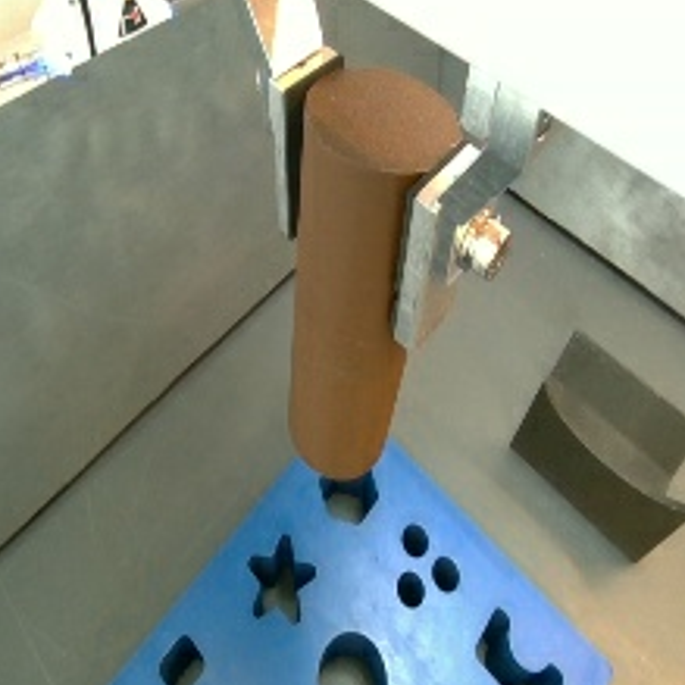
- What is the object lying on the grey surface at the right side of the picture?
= A dark grey block with a curved cutout
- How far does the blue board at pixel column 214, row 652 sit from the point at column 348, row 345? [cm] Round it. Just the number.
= 22
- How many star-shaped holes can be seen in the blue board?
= There is one star-shaped hole.
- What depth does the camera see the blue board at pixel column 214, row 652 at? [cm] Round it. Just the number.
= 30
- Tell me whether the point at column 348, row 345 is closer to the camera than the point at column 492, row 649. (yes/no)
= Yes.
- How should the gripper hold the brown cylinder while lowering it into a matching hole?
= Keep a firm grip on its sides and line it up upright with the round hole before lowering it gently.
